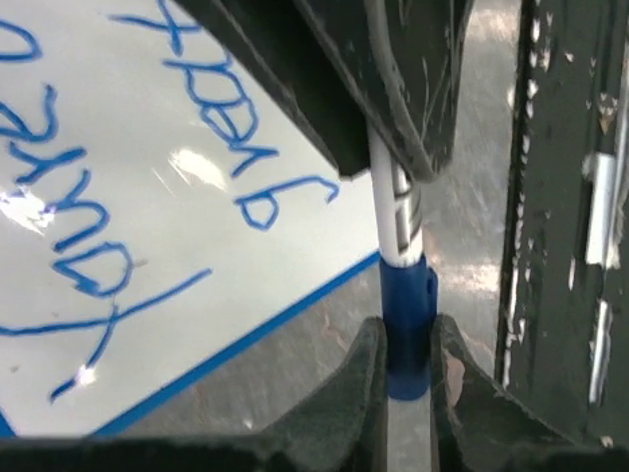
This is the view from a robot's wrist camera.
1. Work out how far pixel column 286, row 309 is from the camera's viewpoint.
About 28.2 cm
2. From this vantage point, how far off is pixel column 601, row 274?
About 35.2 cm
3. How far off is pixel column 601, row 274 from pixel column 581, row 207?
About 4.7 cm
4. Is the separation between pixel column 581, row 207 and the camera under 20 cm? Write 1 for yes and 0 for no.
0
